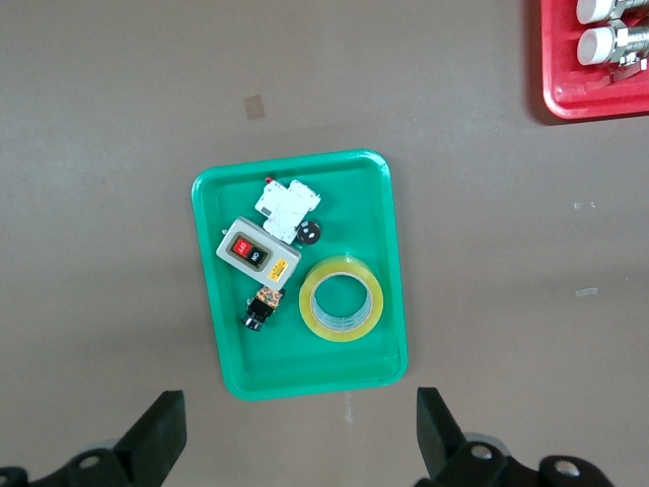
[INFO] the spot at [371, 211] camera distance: 0.546 meters.
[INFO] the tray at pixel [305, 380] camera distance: 0.573 meters.
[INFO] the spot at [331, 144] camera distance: 0.532 meters.
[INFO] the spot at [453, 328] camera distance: 0.575 meters.
